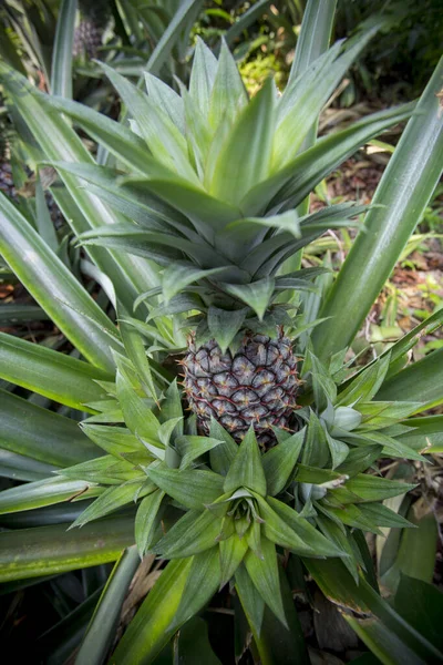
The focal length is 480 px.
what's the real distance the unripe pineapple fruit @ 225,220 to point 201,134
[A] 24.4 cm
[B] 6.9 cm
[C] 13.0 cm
[B]
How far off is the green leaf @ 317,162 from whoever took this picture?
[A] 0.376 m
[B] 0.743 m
[A]
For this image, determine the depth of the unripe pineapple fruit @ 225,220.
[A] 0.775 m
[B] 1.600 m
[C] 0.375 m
[C]
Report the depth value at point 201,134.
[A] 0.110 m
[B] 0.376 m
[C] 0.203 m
[B]
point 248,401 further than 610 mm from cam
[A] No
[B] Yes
[A]
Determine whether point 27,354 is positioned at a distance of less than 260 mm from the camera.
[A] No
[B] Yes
[A]
